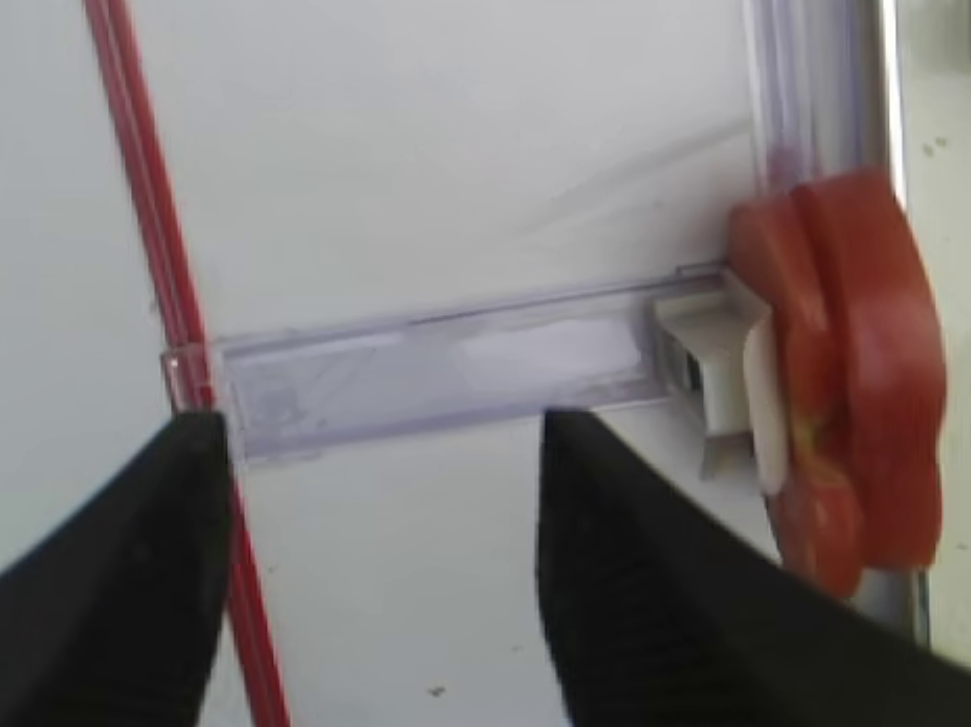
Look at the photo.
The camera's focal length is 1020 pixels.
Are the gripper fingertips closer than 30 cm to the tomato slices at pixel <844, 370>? yes
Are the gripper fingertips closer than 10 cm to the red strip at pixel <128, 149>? no
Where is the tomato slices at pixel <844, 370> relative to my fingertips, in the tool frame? 9.4 cm to the right, then 2.9 cm down, then 8.1 cm forward
